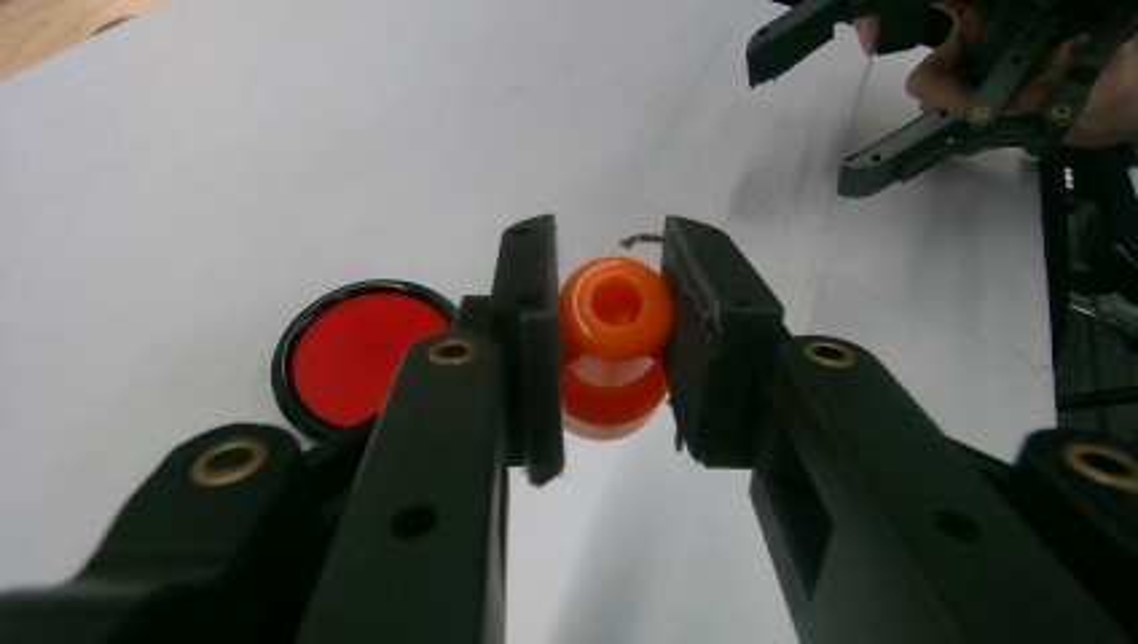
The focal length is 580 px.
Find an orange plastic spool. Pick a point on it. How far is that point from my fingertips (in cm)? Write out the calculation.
Where the fingertips would meet: pixel (594, 297), depth ≈ 10.8 cm
Orange plastic spool: pixel (613, 293), depth ≈ 10.5 cm
Ahead = object depth − fingertip depth = 10.5 − 10.8 = -0.3 cm
Right of the fingertips ≈ 0.3 cm
Down from the fingertips ≈ 0.0 cm
Total distance = √(ahead² + right² + down²) = √((-0.3)² + 0.3² + 0.0²) = 0.4 cm
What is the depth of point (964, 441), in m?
0.225
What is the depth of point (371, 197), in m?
0.263
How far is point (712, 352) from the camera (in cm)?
8.5
